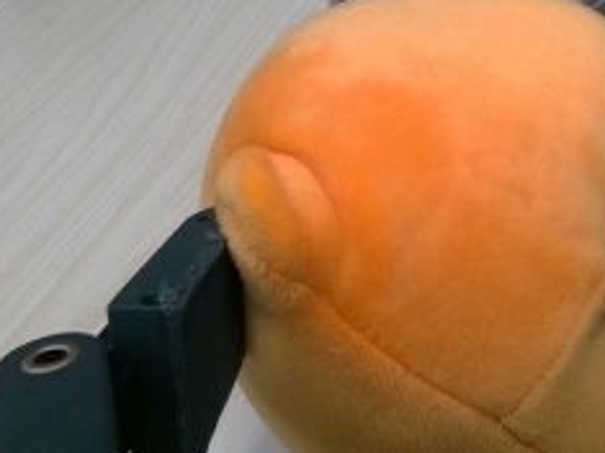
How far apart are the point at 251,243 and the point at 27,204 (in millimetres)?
237

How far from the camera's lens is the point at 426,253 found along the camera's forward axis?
0.256ft

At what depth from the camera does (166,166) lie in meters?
0.27

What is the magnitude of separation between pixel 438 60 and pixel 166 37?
0.31 meters

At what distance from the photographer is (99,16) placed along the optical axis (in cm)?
41.2

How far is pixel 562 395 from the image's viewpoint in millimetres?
75

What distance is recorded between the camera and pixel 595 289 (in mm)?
77

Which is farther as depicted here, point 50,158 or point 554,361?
point 50,158

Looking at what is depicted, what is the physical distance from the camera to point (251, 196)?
0.08 metres

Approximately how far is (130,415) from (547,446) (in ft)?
0.18

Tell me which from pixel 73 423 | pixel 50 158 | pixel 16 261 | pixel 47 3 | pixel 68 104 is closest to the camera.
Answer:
pixel 73 423

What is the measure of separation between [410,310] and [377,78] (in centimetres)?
3.6

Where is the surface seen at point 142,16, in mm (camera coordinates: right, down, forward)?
(-108, -144, 393)

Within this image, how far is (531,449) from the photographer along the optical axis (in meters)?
0.07

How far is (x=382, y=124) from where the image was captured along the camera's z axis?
0.08m

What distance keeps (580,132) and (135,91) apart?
11.34 inches

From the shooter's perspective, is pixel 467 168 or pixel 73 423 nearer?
pixel 73 423

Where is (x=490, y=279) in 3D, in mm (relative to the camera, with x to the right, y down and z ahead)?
(27, 8, 77)

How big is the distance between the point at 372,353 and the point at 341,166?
0.090ft

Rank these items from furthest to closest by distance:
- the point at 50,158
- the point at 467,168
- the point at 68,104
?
1. the point at 68,104
2. the point at 50,158
3. the point at 467,168

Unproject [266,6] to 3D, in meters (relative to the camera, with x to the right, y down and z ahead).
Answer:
(-0.022, -0.139, 0.353)

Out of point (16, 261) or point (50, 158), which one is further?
point (50, 158)

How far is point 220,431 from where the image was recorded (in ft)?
0.58
